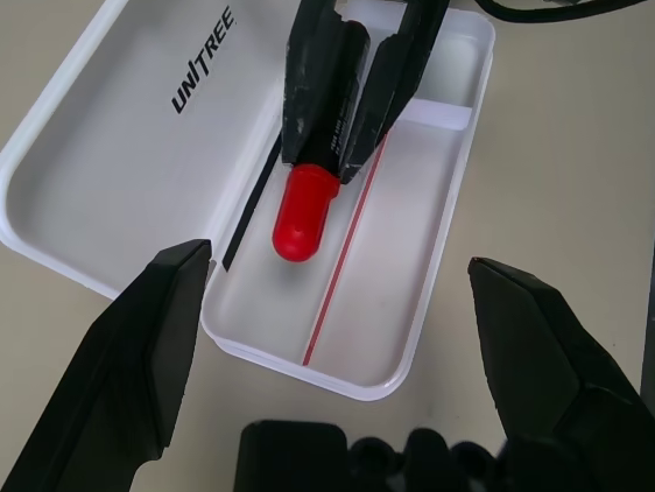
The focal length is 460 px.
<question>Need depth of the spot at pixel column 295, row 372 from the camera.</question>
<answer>18 centimeters</answer>
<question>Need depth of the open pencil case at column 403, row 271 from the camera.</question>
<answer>19 centimeters</answer>
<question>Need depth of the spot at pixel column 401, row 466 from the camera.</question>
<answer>6 centimeters</answer>
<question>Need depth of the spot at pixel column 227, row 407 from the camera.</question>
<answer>18 centimeters</answer>
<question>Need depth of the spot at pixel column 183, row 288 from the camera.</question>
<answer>10 centimeters</answer>
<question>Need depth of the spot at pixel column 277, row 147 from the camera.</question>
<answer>22 centimeters</answer>
